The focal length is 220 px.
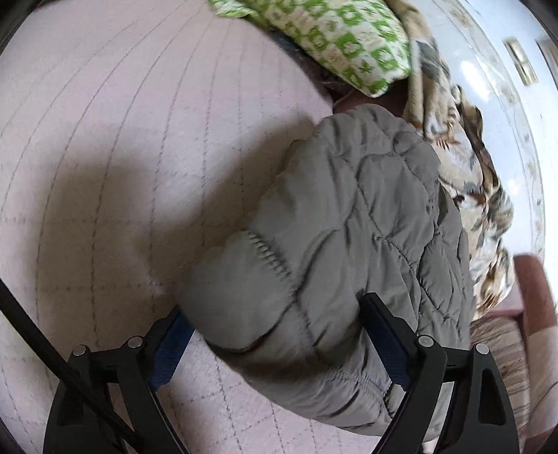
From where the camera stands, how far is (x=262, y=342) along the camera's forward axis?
0.253 feet

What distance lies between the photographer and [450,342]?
13.4 centimetres

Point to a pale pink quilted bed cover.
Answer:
(120,155)

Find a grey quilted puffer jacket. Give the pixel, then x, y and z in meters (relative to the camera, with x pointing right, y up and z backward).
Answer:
(347, 209), at (0.039, 0.010, -0.121)

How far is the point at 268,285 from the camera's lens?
82 millimetres

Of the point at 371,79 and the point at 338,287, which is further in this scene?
the point at 371,79

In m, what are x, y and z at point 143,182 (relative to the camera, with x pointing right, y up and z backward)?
(-0.083, 0.028, -0.117)

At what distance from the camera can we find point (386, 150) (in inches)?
6.83

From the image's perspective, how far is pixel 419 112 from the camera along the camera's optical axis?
12.03 inches

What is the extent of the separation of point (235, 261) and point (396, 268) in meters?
0.11

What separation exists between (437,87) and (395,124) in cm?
22.8

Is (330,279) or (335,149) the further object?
(335,149)

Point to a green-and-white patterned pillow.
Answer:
(336, 36)

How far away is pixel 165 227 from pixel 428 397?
144mm

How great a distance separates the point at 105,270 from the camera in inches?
3.44

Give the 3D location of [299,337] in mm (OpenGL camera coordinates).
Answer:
(8, -45, -82)

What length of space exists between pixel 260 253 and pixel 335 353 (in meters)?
0.06

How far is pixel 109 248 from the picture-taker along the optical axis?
0.303 ft

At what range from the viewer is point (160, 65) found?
5.99 inches

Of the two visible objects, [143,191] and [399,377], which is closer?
[399,377]
